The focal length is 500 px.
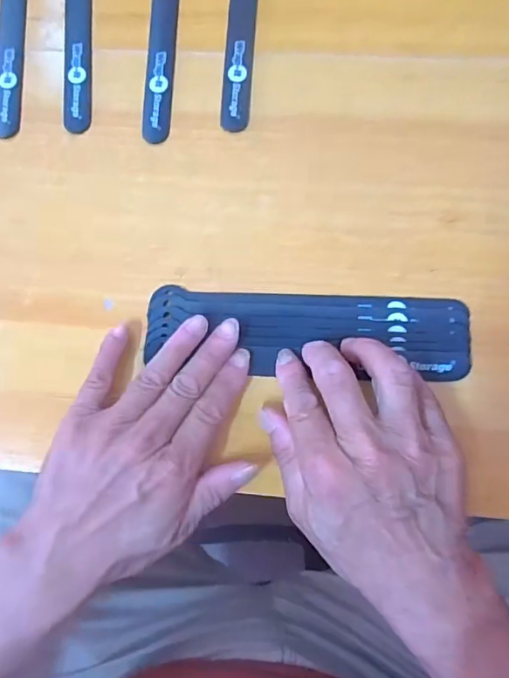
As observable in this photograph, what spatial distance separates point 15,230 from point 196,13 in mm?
203

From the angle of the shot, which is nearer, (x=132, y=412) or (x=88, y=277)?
(x=132, y=412)

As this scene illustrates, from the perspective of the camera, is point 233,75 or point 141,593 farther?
point 141,593

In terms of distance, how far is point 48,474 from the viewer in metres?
0.285

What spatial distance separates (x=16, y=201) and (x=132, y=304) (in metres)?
0.113

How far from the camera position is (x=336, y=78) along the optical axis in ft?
1.145

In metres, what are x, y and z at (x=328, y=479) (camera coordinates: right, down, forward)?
(0.037, 0.071, 0.260)

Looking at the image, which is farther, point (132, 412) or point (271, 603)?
point (271, 603)

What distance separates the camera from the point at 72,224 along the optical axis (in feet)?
1.109

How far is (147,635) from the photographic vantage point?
0.366 m

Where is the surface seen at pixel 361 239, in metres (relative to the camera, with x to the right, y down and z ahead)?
(0.069, -0.066, 0.337)

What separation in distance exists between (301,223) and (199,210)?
0.070m

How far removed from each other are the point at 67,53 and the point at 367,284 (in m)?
0.269

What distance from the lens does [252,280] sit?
1.099 ft

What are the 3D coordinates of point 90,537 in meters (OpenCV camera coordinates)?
(-0.090, 0.109, 0.268)

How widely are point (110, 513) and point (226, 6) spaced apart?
350 millimetres

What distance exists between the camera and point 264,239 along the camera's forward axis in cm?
33.8

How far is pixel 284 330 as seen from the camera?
0.327 metres

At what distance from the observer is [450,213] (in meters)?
0.343

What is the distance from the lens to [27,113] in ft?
1.132

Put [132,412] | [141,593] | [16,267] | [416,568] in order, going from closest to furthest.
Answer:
[416,568] → [132,412] → [16,267] → [141,593]

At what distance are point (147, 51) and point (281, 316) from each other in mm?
214

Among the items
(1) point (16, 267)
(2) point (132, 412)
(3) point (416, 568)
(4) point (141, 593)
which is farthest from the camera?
(4) point (141, 593)
